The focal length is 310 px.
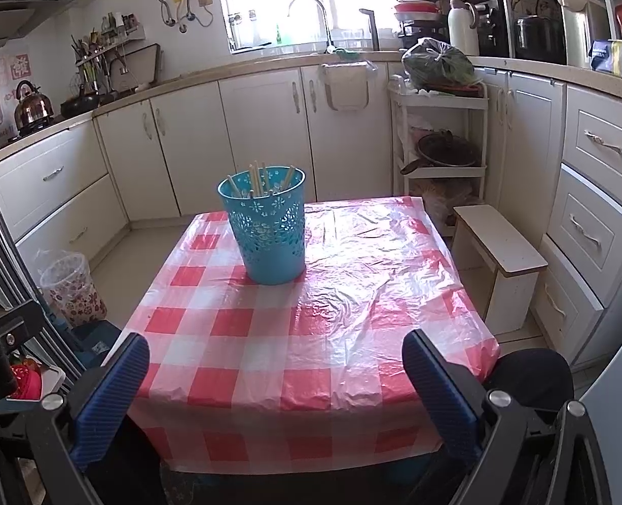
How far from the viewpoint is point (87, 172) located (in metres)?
1.27

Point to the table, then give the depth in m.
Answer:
[327,325], 0.414 m

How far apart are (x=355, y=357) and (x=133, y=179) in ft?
5.29

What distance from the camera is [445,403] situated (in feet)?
0.27

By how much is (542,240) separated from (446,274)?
0.60 m

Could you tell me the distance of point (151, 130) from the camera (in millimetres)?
1326

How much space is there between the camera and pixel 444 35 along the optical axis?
1.24 metres

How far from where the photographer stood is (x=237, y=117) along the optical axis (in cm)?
129.5

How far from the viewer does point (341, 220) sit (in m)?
0.65

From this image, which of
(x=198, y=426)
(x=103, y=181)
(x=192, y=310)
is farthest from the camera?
(x=103, y=181)

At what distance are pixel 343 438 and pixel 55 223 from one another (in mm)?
1438

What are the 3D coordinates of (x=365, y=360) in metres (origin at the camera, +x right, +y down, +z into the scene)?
(0.067, 0.129, 0.354)

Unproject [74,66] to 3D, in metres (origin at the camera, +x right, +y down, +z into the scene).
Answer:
(-1.583, -1.300, 1.378)

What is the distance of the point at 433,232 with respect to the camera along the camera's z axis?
0.58m

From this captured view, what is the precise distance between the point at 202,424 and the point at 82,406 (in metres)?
0.32

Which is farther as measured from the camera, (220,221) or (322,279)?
(220,221)

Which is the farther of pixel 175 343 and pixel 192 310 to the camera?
pixel 192 310

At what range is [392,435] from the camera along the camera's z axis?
1.073 feet

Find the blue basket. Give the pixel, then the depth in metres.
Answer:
[266, 234], 0.439 metres
